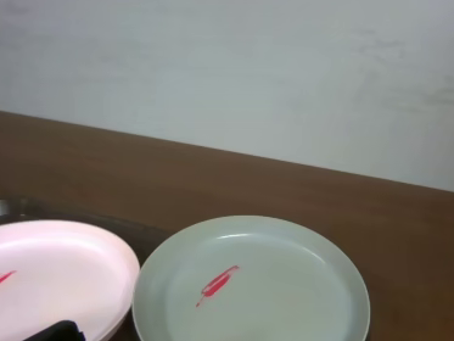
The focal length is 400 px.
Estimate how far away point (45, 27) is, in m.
0.614
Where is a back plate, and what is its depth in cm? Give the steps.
Location: (247, 309)
Edge pixels: (133, 309), (369, 309)
Span in the image = 369 − 133 = 236 px
Real span ≈ 18.6 cm
Depth = focal length × real span ÷ span in the image = 400 × 18.6 ÷ 236 = 31.5 cm
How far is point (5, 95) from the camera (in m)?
0.680
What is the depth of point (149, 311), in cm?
30.5
